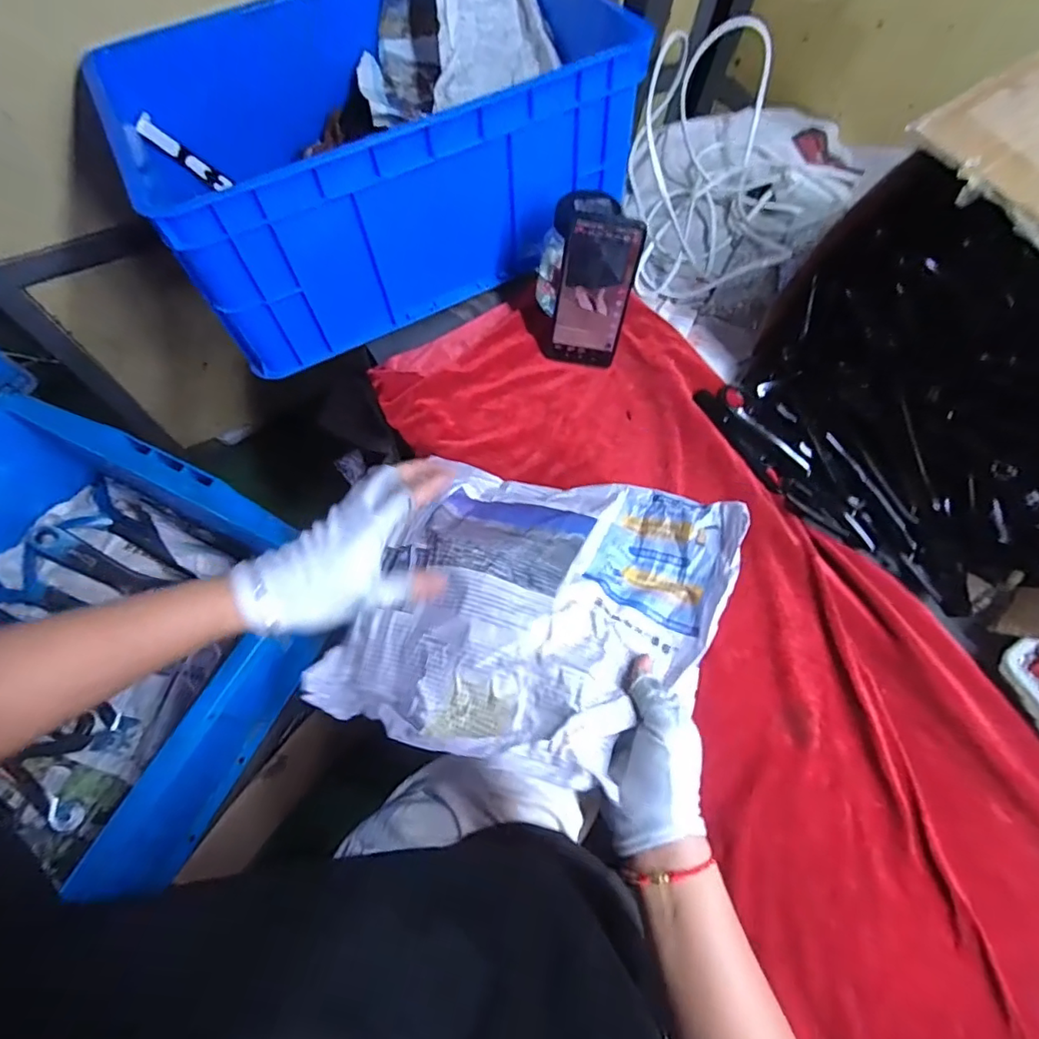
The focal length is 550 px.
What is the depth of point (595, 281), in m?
0.592
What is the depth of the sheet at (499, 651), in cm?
46.8
